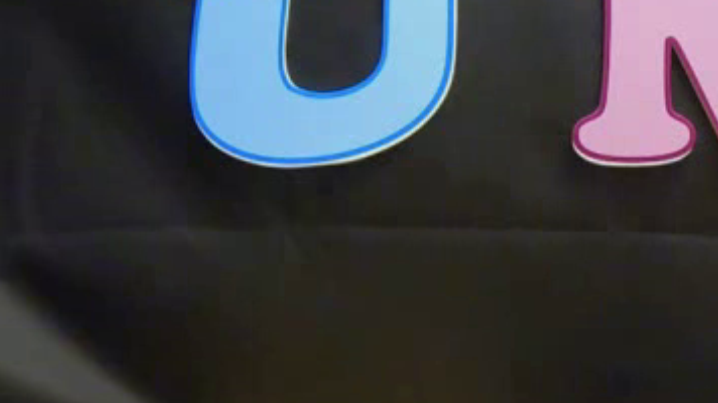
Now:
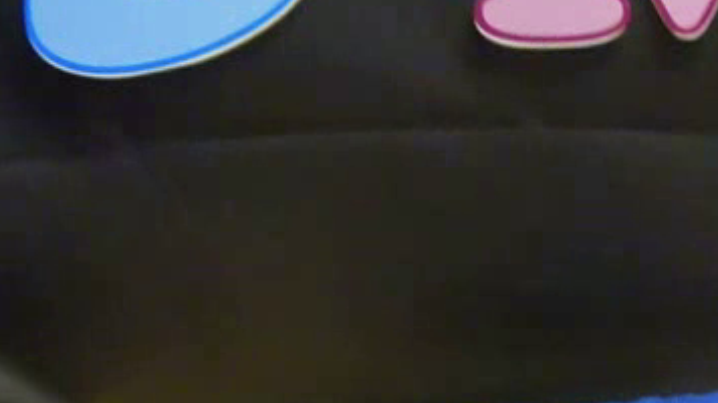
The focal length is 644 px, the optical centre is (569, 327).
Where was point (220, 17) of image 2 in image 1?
[369, 124]
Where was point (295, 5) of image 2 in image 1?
[429, 119]
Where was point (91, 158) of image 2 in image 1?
[245, 230]
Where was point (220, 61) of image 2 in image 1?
[367, 161]
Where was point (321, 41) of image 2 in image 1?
[448, 148]
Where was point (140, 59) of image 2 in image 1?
[299, 153]
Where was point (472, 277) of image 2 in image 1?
[564, 349]
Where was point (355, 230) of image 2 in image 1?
[471, 307]
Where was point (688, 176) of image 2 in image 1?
out of view
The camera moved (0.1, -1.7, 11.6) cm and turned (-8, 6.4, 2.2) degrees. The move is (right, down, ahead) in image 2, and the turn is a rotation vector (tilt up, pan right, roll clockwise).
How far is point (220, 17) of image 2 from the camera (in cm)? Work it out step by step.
In image 1: (369, 124)
Lens distortion: too large to triangulate
Depth ≈ 38.1 cm
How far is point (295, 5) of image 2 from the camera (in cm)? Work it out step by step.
In image 1: (429, 119)
Lens distortion: too large to triangulate
Depth ≈ 39.5 cm
